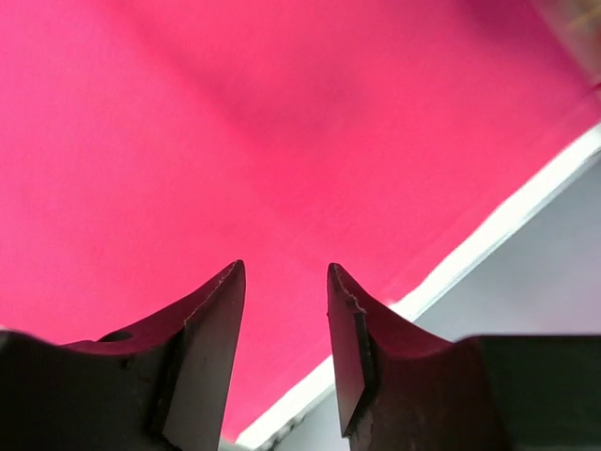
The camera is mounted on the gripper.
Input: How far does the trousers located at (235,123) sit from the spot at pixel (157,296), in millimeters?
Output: It comes to 146 mm.
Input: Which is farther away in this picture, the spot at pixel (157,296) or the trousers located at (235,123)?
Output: That would be the spot at pixel (157,296).
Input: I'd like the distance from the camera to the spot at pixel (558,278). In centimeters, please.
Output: It's 28.0 cm away.
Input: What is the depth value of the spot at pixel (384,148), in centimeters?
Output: I'd estimate 24.1 cm.
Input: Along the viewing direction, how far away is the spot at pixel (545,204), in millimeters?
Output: That's 275 mm.
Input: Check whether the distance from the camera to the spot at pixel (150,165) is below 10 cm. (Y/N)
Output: N
